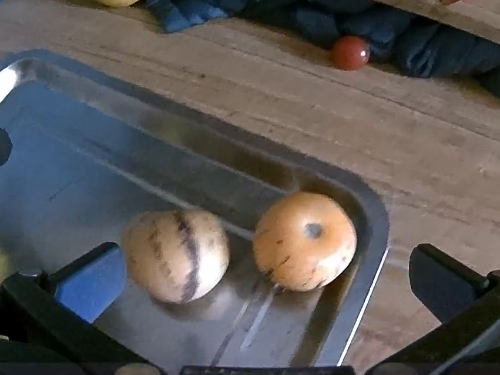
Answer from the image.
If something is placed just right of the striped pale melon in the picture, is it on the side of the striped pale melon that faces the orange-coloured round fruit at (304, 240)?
yes

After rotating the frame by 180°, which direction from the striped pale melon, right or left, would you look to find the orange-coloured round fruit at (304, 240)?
left

